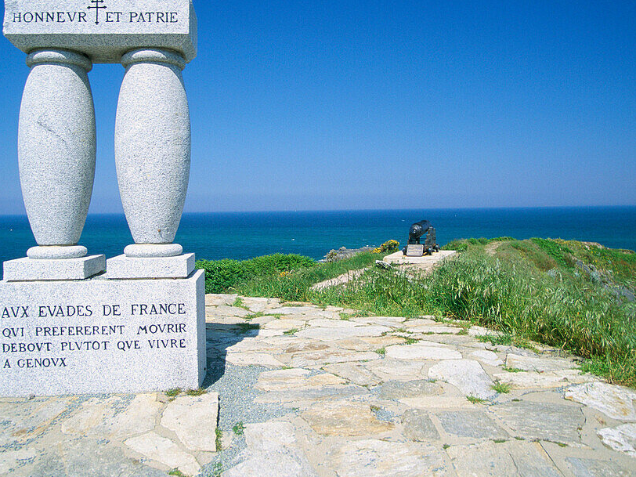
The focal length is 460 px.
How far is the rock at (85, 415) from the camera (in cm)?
298.4
